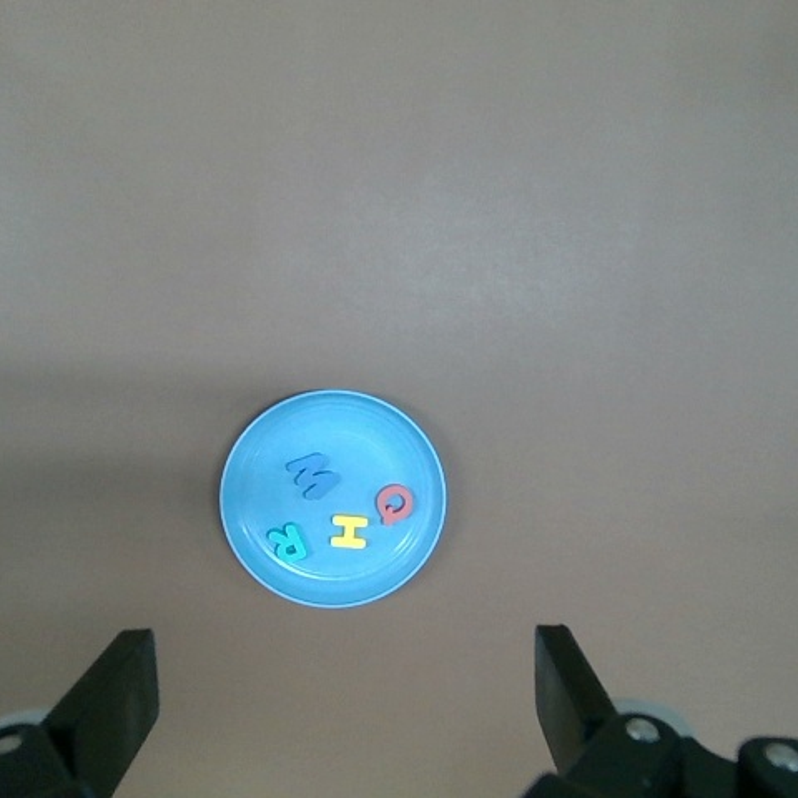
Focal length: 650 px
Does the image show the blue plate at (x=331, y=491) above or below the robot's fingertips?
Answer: The blue plate at (x=331, y=491) appears above the robot's fingertips in the image.
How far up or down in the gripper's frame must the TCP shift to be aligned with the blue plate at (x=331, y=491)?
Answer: Move 2.7 in down.
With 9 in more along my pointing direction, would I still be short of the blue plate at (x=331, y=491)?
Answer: Yes
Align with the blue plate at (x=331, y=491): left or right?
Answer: Left, as far as I can tell.
